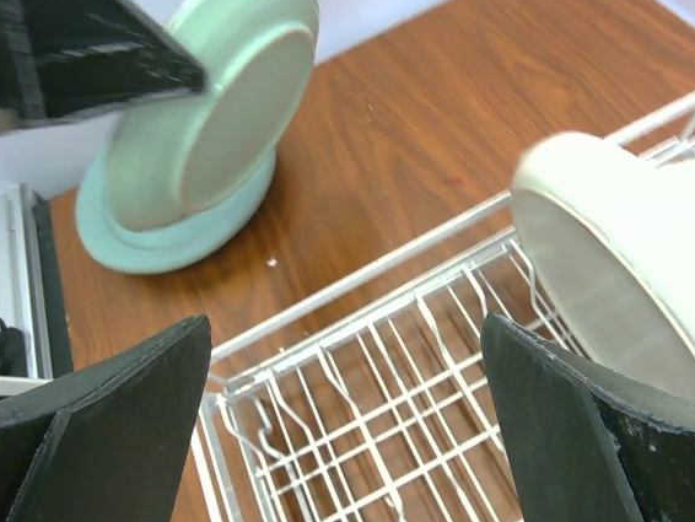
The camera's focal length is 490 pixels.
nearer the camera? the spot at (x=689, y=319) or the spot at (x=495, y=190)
The spot at (x=689, y=319).
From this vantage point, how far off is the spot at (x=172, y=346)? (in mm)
~118 millimetres.
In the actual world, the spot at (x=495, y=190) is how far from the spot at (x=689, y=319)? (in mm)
~298 millimetres.
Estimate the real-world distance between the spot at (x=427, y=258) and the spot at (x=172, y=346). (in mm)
~335 millimetres.
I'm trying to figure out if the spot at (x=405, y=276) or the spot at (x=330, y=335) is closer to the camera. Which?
The spot at (x=330, y=335).
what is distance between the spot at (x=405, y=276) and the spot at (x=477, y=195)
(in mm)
~104 millimetres.
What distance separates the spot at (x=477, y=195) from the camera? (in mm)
~449 millimetres.
